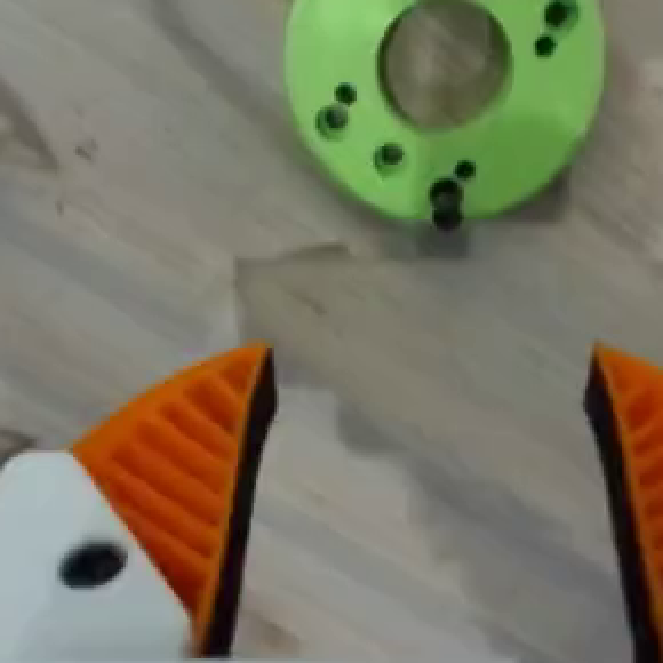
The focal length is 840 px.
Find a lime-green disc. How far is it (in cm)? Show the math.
Location: (451, 174)
Edges: (289, 86), (600, 86)
Size in the image = 600 - 289 = 311 px
True size ≈ 8.6 cm
Distance = focal length · true size / size in the image = 840 · 8.6 / 311 = 23.2 cm
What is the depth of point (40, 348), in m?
0.29
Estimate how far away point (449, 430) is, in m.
0.30
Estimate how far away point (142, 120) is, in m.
0.25
